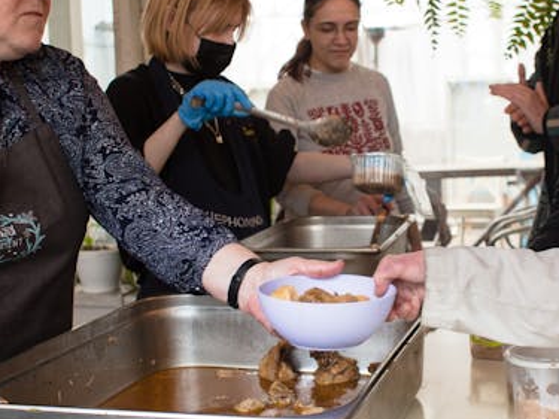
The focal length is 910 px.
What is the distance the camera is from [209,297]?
180 cm

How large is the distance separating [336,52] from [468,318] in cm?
224

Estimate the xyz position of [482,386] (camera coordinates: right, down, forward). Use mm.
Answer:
(398, 350, 1769)

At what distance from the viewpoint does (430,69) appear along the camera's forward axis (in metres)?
6.80

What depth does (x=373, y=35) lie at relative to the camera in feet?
21.5

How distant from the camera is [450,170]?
5.72 meters

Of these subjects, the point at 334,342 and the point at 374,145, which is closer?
the point at 334,342

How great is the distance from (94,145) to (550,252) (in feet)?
3.07

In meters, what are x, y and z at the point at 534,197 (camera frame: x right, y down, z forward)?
(1.87, -0.09, 6.58)

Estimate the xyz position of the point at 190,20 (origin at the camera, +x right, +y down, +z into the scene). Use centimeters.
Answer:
(-25, -54, 266)

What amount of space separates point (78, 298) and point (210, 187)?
146 centimetres

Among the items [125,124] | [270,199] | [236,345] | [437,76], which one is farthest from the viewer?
[437,76]

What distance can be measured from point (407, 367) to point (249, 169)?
1.38 m

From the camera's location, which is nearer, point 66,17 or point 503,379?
point 503,379

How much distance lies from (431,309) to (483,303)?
3.1 inches

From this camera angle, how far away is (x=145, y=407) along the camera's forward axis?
1.64 meters

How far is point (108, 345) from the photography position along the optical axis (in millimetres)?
1667

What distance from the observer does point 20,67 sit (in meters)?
1.87

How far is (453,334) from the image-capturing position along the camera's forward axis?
2157mm

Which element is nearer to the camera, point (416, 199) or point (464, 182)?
point (416, 199)

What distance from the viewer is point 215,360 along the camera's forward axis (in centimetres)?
182

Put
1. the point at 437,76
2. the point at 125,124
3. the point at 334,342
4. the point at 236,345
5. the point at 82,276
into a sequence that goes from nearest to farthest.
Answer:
the point at 334,342
the point at 236,345
the point at 125,124
the point at 82,276
the point at 437,76

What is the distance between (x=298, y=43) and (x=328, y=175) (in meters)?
0.63
